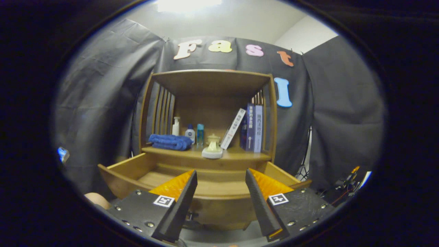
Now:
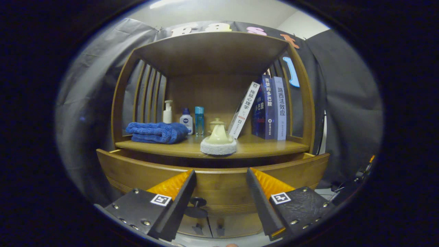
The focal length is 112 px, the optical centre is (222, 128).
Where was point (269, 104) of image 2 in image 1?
[250, 126]
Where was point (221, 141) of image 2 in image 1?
[213, 151]
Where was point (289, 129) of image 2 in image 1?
[263, 145]
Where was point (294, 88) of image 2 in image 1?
[281, 108]
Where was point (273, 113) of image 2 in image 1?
[252, 133]
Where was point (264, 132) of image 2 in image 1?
[245, 146]
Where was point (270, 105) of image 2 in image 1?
[250, 127]
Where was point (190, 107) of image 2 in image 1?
[194, 123]
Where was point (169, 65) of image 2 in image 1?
[177, 87]
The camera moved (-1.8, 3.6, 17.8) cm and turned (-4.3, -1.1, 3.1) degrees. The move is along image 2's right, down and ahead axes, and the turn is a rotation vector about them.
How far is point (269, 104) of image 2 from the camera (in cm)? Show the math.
Match in image 1: (250, 126)
Lens distortion: too large to triangulate
Depth ≈ 36.4 cm
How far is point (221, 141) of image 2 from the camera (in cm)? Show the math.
Match in image 1: (213, 151)
Lens distortion: too large to triangulate
Depth ≈ 21.7 cm
